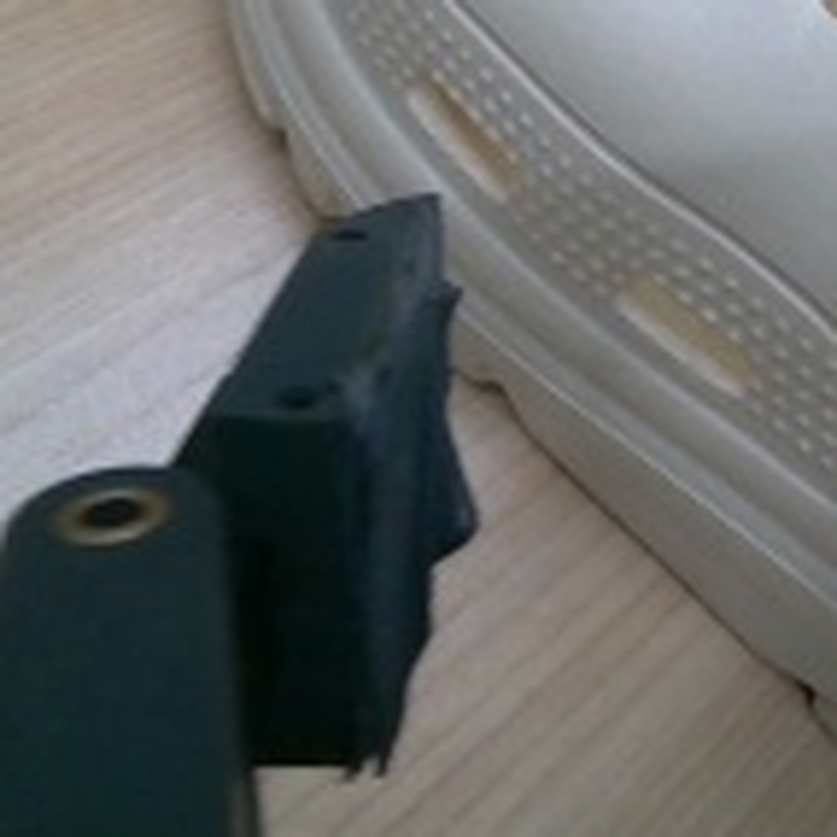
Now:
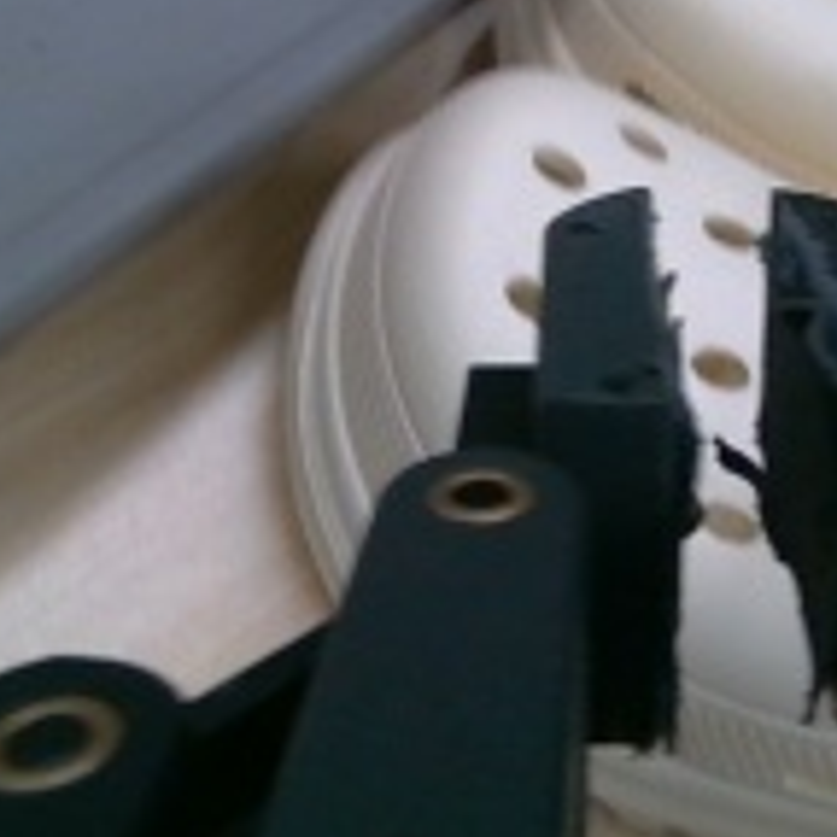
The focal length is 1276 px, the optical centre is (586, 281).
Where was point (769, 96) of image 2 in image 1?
out of view
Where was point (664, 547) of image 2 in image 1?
on the gripper
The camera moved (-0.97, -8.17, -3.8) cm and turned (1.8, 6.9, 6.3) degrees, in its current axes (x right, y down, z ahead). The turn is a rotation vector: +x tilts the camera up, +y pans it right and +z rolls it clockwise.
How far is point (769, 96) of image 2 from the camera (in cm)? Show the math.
Same point in image 1: out of view, so can't triangulate
Depth by eye: about 24.0 cm
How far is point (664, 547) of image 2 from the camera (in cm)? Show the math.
Same point in image 1: it moves with the camera, so can't triangulate
Depth by eye: about 8.1 cm
